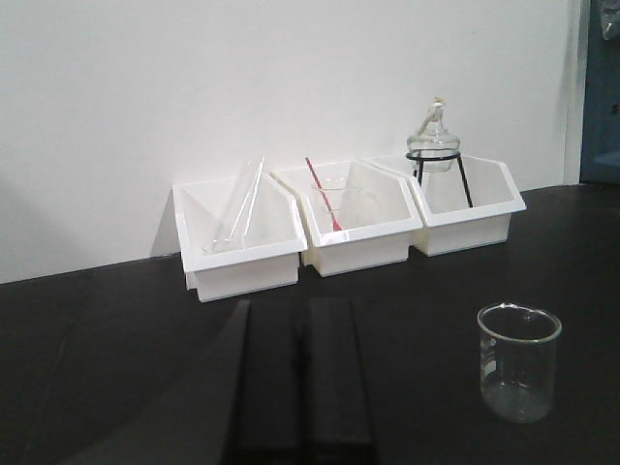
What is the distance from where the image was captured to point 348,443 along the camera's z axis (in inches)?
2.86

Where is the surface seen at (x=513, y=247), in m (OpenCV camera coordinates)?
(0.301, 0.051, 0.675)

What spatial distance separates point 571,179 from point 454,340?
64.6cm

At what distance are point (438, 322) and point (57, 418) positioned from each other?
0.367 meters

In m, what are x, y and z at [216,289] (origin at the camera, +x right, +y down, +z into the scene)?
(-0.102, 0.096, 0.589)

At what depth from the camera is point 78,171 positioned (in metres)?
0.709

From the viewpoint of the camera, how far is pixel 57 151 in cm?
69.5

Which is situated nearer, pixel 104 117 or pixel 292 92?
pixel 104 117

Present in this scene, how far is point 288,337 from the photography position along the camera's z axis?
0.099 meters

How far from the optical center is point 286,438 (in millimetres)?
75

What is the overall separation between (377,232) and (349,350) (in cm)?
53.0

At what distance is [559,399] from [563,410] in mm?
13

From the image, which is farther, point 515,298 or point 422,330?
point 515,298

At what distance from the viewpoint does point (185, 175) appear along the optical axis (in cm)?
75.3

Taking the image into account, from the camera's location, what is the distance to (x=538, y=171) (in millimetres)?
936

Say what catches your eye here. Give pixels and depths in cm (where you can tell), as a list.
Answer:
- black table (117, 339): 52.5 cm
- beaker (520, 363)

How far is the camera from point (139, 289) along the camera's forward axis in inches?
25.51

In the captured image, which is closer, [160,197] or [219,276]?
[219,276]
